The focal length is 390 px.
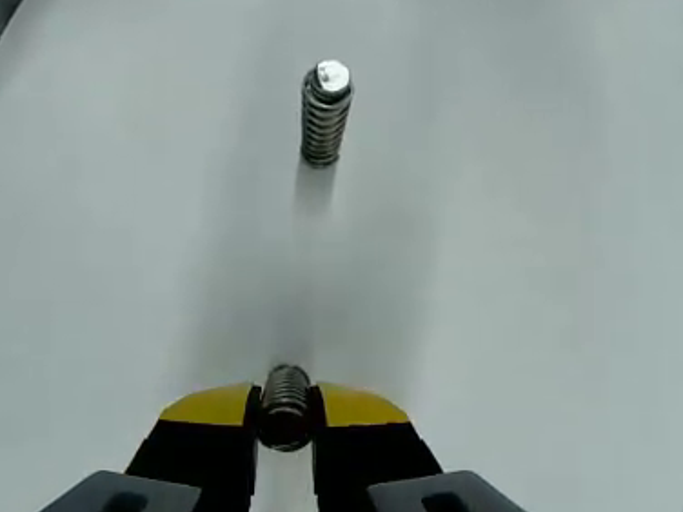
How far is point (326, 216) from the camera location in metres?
0.154

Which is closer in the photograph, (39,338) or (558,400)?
(39,338)

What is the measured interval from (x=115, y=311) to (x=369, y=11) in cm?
19.0

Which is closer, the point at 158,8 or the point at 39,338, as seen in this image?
the point at 39,338

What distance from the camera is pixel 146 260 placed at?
0.467 feet

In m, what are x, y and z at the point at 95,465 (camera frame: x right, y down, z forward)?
(-0.103, 0.098, 0.127)

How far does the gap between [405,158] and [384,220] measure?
2.9cm

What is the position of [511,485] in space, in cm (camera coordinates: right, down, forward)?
(8.6, 11.0, 14.8)

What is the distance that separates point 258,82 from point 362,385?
13.8 cm

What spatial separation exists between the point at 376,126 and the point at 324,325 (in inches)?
3.45

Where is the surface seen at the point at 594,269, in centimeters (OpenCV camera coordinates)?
(13.1, 1.0, 16.7)

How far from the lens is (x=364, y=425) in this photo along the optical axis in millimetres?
87

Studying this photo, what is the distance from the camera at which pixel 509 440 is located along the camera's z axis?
0.494ft

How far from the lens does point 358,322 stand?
0.150 meters

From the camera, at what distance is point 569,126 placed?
0.579 feet

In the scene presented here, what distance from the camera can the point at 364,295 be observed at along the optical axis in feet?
0.496

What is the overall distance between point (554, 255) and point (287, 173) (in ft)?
0.426

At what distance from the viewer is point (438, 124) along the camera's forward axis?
0.543 ft

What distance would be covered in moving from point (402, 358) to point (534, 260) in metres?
0.076

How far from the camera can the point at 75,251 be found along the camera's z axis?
13.8cm
